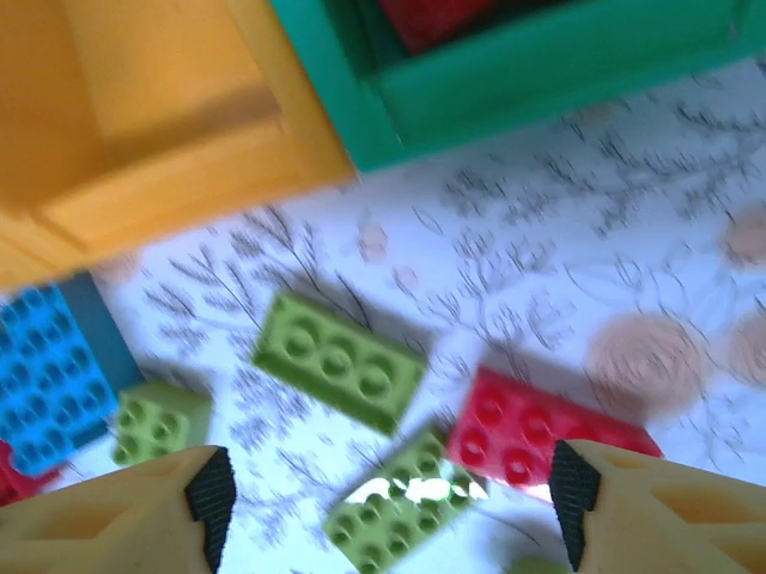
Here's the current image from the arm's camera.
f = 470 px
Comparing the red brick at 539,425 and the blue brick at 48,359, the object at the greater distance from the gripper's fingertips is the blue brick.
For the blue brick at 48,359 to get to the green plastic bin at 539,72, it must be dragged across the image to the right.
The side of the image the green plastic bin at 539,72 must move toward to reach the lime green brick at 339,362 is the left.
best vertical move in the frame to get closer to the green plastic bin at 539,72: up
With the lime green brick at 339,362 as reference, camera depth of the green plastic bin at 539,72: closer.
